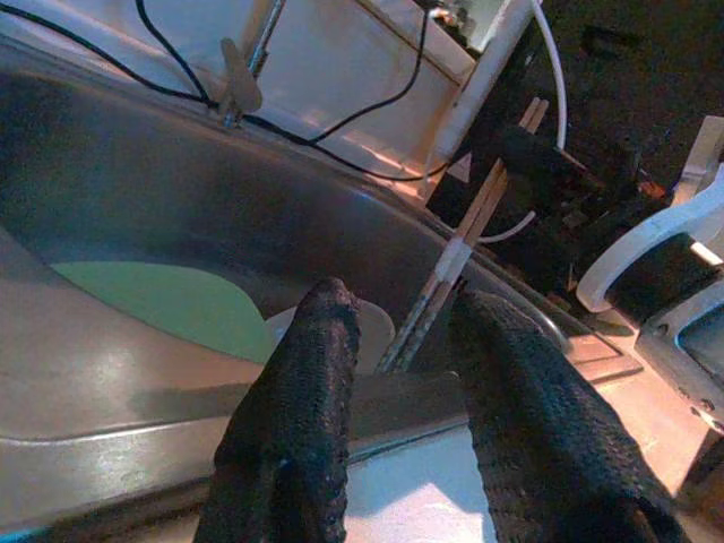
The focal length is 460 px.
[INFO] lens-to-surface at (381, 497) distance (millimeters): 140
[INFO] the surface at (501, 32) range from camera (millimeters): 656
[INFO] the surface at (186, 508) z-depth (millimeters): 97
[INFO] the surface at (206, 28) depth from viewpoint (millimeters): 494
